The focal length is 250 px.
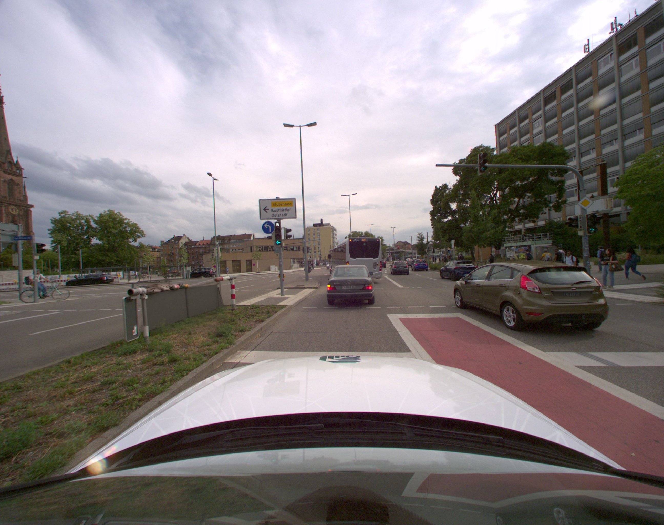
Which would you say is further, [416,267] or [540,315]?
[416,267]

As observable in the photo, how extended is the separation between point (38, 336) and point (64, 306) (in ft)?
23.3

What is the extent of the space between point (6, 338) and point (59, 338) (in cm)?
151

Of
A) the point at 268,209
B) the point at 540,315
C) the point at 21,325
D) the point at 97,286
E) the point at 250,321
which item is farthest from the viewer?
the point at 97,286

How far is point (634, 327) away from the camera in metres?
5.11

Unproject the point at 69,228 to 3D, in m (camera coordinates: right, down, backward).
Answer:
(-76.22, -9.08, -70.93)

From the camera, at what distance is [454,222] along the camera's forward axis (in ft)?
148

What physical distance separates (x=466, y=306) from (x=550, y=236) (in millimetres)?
32009

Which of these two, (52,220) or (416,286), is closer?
(416,286)

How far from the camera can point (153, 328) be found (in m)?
4.74

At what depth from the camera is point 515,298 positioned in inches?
203

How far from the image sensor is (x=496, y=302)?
5.78 metres

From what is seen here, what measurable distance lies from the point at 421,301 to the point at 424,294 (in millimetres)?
1706

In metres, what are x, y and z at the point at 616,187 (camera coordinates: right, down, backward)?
(14.28, -3.72, -12.68)

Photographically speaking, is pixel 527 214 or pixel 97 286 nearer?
pixel 97 286

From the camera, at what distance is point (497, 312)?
5923 mm

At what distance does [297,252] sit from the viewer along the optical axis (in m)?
64.2

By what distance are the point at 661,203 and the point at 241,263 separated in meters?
56.9

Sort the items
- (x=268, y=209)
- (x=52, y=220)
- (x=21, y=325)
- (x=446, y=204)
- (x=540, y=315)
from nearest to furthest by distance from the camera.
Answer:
(x=540, y=315) → (x=21, y=325) → (x=268, y=209) → (x=446, y=204) → (x=52, y=220)

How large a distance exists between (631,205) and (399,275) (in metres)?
15.6

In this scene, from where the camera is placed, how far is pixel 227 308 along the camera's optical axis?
8.16 meters

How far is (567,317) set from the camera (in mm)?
4406

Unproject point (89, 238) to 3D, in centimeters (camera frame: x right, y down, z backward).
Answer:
(-7475, -660, -7495)
